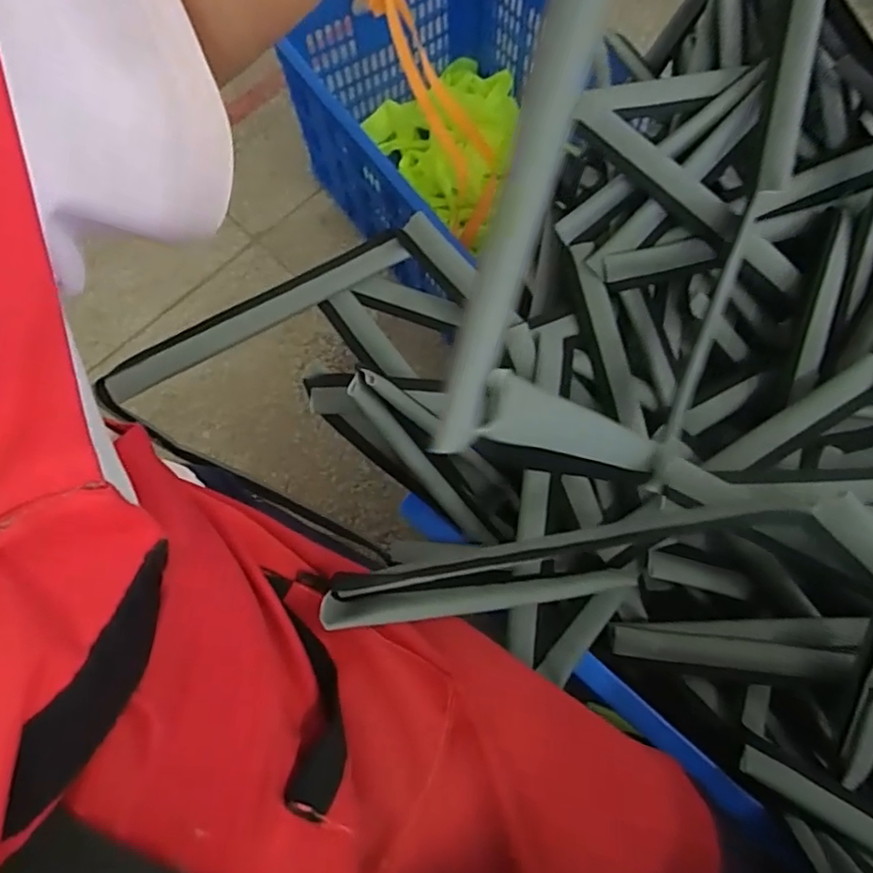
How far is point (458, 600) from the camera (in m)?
0.42
